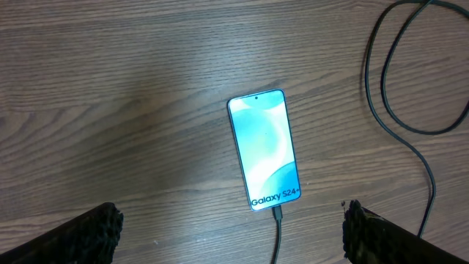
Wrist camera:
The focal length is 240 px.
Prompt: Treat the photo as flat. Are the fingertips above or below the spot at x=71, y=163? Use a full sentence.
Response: The fingertips appear below the spot at x=71, y=163 in the photo.

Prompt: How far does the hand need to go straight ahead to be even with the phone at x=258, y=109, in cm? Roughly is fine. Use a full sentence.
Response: Counting only the direction the gripper points, the phone at x=258, y=109 is ahead of the jaw tips by 22 centimeters.

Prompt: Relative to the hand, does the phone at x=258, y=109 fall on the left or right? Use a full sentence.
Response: The lateral correction needed for the phone at x=258, y=109 is to the right.

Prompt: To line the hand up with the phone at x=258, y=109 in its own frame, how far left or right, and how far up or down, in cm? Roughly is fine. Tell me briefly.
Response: You'd move 3 centimeters right and 4 centimeters down.

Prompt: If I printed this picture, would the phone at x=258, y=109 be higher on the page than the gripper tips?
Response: Yes.

